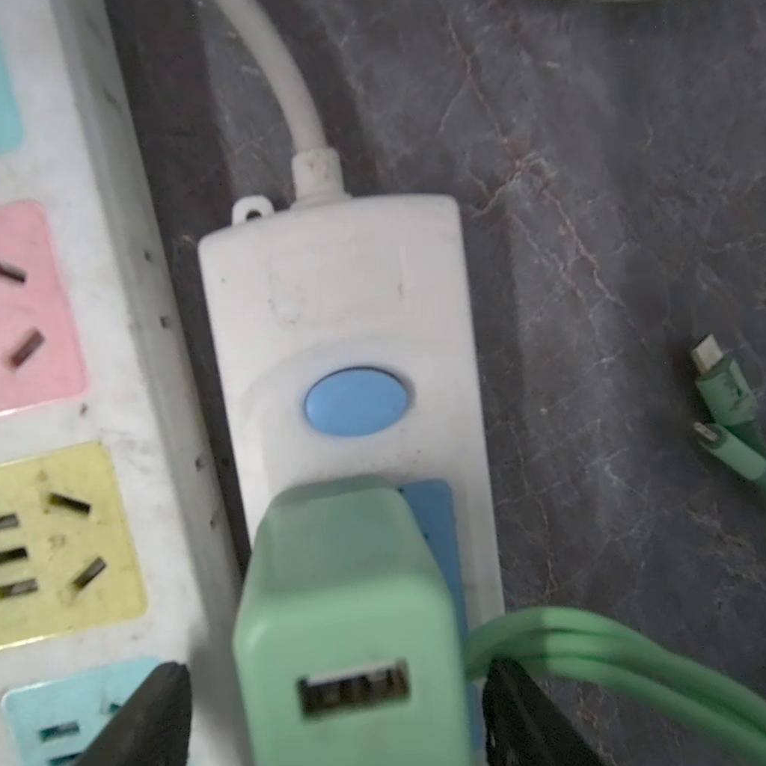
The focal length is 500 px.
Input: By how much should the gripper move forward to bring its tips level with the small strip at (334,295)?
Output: 3.5 centimeters
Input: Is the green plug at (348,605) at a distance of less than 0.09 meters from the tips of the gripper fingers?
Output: yes
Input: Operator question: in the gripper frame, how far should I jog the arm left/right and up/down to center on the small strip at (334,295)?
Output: 0.2 centimeters left; 6.4 centimeters up
